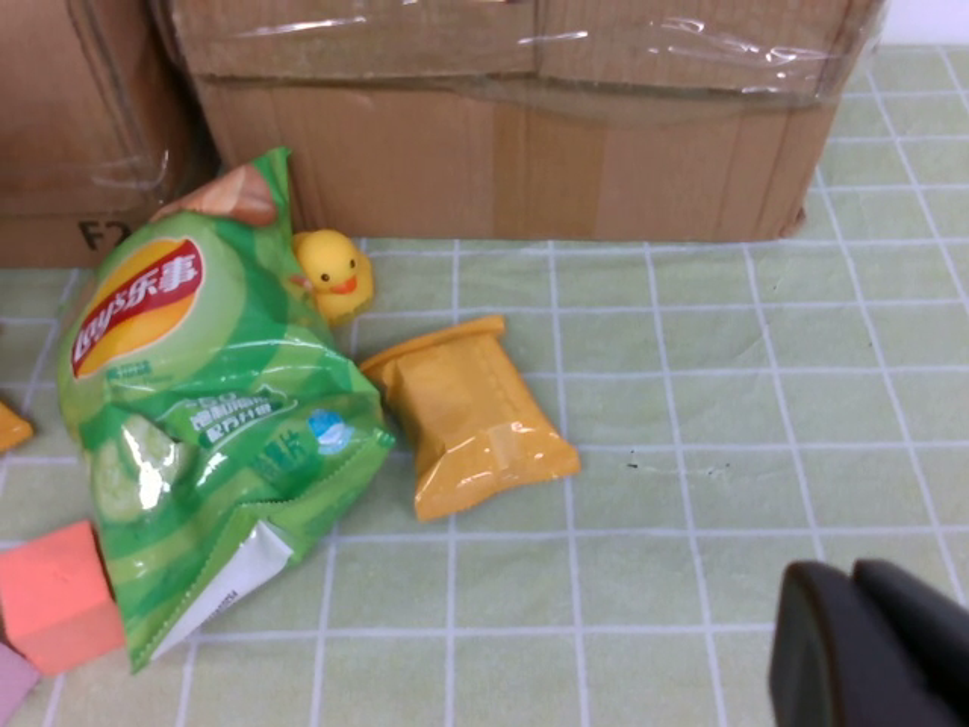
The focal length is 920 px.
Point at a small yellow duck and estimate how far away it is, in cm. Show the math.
Location: (338, 271)
Edges: (323, 231), (354, 316)
Size in the image = sqrt((354 - 323)**2 + (316 - 231)**2) = 90 px
Physical size ~ 4.3 cm
Distance from the camera = focal length * physical size / size in the image = 920 * 4.3 / 90 = 44.0 cm
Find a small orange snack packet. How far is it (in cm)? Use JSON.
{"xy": [482, 438], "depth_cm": 36.9}
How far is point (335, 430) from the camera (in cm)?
31.1
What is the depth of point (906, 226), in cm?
47.1
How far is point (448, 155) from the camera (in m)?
0.423
